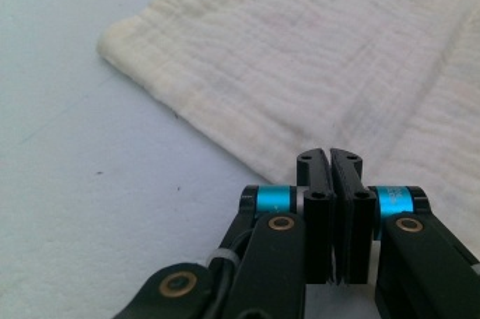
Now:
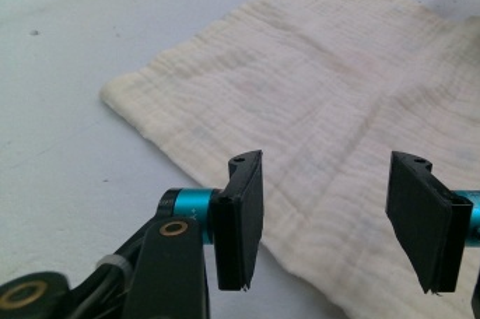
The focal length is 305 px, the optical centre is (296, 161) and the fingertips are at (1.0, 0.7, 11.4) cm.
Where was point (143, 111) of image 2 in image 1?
[151, 65]
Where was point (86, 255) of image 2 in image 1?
[80, 274]
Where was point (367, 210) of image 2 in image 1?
[453, 182]
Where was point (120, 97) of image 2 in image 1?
[121, 50]
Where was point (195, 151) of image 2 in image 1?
[221, 112]
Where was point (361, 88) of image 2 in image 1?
[431, 6]
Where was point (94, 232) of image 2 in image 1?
[88, 243]
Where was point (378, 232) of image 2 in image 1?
[471, 215]
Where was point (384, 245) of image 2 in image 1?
out of view
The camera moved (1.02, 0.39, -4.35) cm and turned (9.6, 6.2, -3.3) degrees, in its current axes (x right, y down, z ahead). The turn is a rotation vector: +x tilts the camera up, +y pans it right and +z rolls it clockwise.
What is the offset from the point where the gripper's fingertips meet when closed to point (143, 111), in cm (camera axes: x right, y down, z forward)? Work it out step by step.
In image 1: (151, 65)
Lens distortion: small
Without the rotation = (151, 65) rotated by (-9.6, -6.2, 3.3) degrees = (120, 106)
Disparity in x = 120 − 143 = -23 px
Pixels from centre = 120 − 296 = -176 px
Depth = (focal length × move right − pixels from centre × move ahead) / disparity = (305 × 1.02 − (-176) × (-4.35)) / (-23) = (311.1 − 765.6) / (-23) = -454.5 / (-23) = 19.8 cm
Right of the camera = (x − centre x) × depth / focal length = (143 − 296) × 19.8 / 305 = -9.9 cm
Down from the camera = (y − centre y) × depth / focal length = (111 − 161) × 19.8 / 305 = -3.2 cm
Offset = (right, down, depth) − fingertips = (-9.9, -3.2, 19.8) − (1.0, 0.7, 11.4) = (-10.9, -3.9, 8.4) cm
Between the fingers? no
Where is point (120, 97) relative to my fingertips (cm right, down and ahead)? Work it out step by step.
In image 1: (121, 50)
Lens distortion: small
Without the rotation = (121, 50) rotated by (-9.6, -6.2, 3.3) degrees = (90, 89)
Disparity in x = 90 − 120 = -30 px
Pixels from centre = 90 − 296 = -206 px
Depth = (focal length × move right − pixels from centre × move ahead) / disparity = (305 × 1.02 − (-206) × (-4.35)) / (-30) = (311.1 − 896.1) / (-30) = -585 / (-30) = 19.5 cm
Right of the camera = (x − centre x) × depth / focal length = (120 − 296) × 19.5 / 305 = -11.3 cm
Down from the camera = (y − centre y) × depth / focal length = (97 − 161) × 19.5 / 305 = -4.1 cm
Offset = (right, down, depth) − fingertips = (-11.3, -4.1, 19.5) − (1.0, 0.7, 11.4) = (-12.3, -4.8, 8.1) cm
Between the fingers? no
